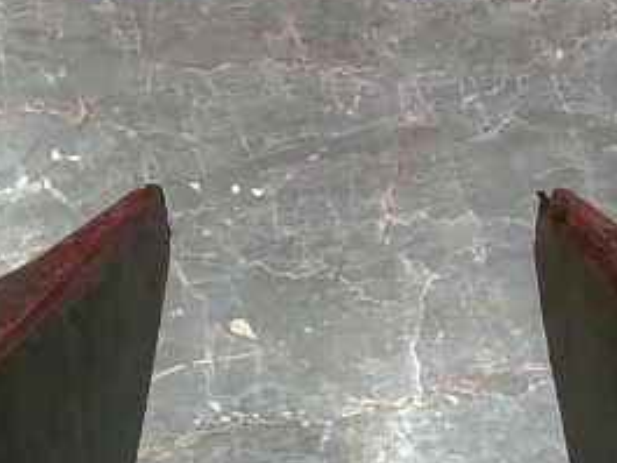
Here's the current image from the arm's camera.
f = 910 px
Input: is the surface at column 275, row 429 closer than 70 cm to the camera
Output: Yes.
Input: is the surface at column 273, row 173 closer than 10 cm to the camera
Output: No.
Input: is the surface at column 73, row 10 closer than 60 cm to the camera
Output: Yes.
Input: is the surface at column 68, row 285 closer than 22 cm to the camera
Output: Yes.
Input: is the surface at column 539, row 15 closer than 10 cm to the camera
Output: No.
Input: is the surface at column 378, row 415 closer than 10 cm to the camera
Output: No.
